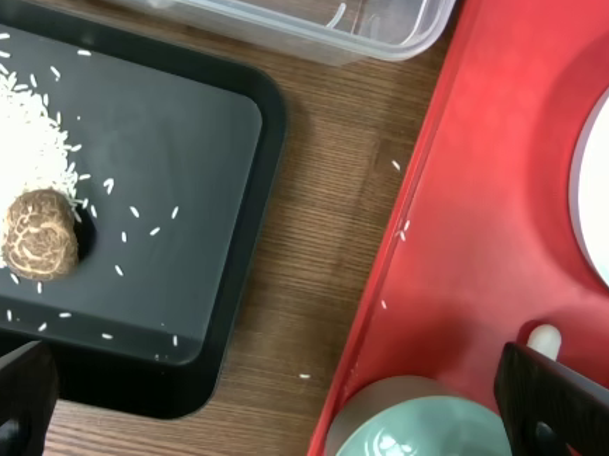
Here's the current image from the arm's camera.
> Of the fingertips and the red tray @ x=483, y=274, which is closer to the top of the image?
The red tray @ x=483, y=274 is closer to the top edge than the fingertips.
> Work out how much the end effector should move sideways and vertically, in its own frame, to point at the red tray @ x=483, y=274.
It's 129 mm to the right and 94 mm down in the gripper's frame.
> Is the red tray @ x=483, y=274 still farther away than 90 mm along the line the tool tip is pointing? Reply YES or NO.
YES
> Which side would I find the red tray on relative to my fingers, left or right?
Right, as far as I can tell.
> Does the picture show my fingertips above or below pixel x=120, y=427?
In the picture, the fingertips are above pixel x=120, y=427.
